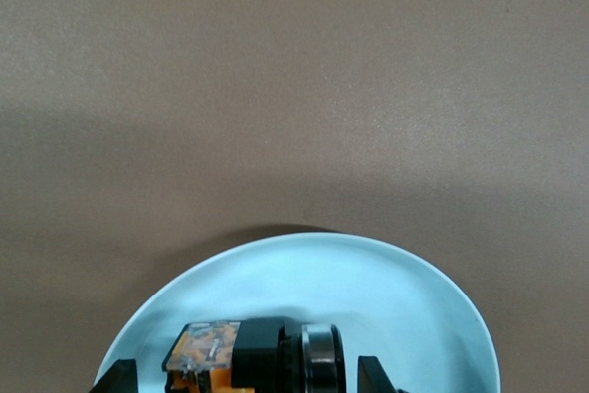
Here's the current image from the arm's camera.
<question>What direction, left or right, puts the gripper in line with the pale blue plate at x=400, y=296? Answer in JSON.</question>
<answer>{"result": "right"}</answer>
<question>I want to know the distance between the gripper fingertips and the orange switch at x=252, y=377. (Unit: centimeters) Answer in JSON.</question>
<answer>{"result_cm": 3}</answer>
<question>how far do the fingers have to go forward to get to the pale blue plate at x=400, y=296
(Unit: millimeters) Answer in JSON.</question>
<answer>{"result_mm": 16}</answer>
